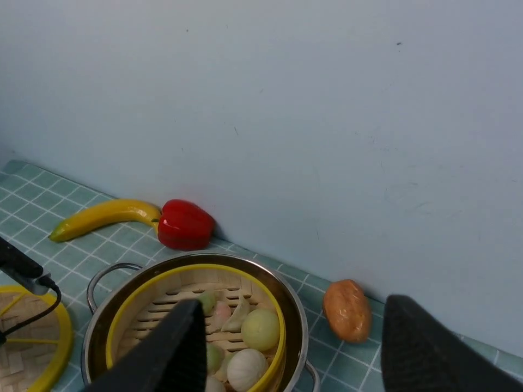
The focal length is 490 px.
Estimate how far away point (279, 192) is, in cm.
70.3
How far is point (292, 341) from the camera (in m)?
0.62
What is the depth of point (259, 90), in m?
0.61
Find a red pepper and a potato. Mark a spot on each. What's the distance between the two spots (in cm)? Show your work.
Red pepper: pixel (187, 224), depth ≈ 79.9 cm
Potato: pixel (346, 305), depth ≈ 67.4 cm
Gap across the image ≈ 26.3 cm
Depth gap = 79.9 - 67.4 = 12.5 cm
Straight-line distance = √(gap across the image² + depth gap²) = √(26.3² + 12.5²) = 29.1 cm
